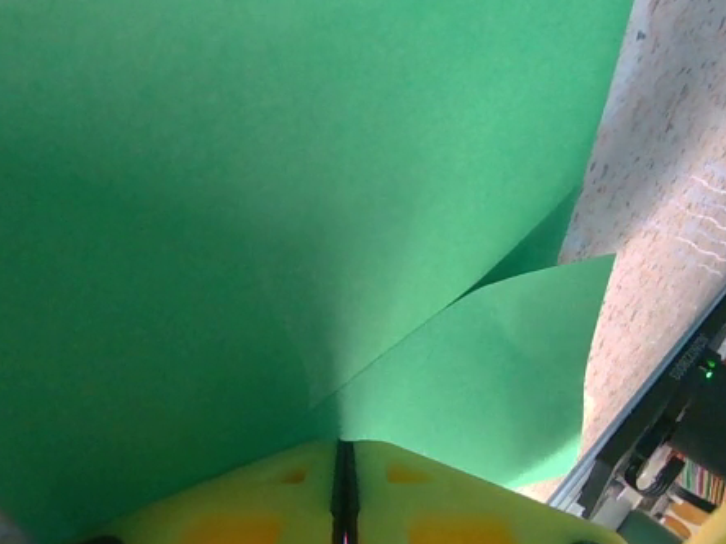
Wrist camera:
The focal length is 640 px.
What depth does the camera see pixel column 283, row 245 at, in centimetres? 6.5 cm.
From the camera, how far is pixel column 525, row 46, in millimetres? 81 mm.
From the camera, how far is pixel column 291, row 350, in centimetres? 7.5 cm.
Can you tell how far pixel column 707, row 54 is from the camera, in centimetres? 14.3 cm.
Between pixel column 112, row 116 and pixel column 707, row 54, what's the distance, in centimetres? 14.3 cm.
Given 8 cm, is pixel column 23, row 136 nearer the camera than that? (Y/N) Y.
